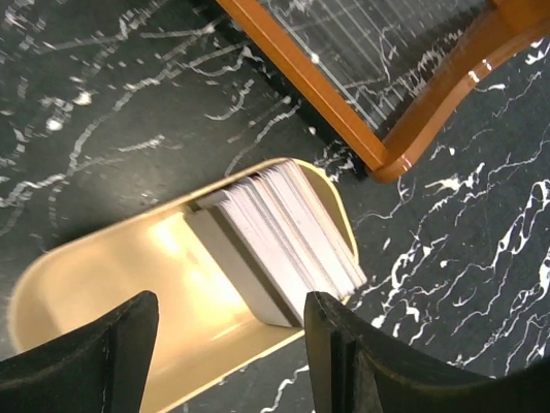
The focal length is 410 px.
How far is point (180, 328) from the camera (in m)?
0.26
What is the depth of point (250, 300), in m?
0.26
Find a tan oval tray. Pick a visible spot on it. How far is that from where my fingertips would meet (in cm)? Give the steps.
Where the fingertips would meet: pixel (230, 297), depth ≈ 14.9 cm
Tan oval tray: pixel (208, 335), depth ≈ 26.1 cm
Forward = object depth - fingertip depth = 26.1 - 14.9 = 11.2 cm
Right of the fingertips ≈ -2.0 cm
Down from the fingertips ≈ 3.7 cm
Total distance = sqrt(forward^2 + right^2 + down^2) = sqrt(11.2^2 + (-2.0)^2 + 3.7^2) = 12.0 cm
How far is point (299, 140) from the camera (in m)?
0.28
